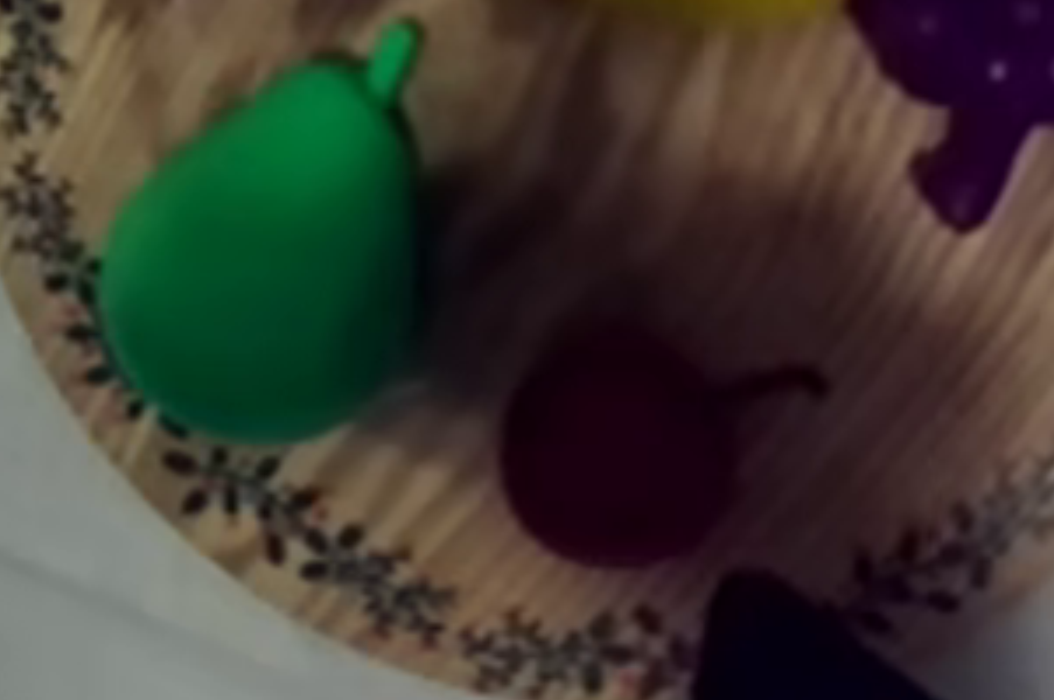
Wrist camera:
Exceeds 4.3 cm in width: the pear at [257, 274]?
Yes.

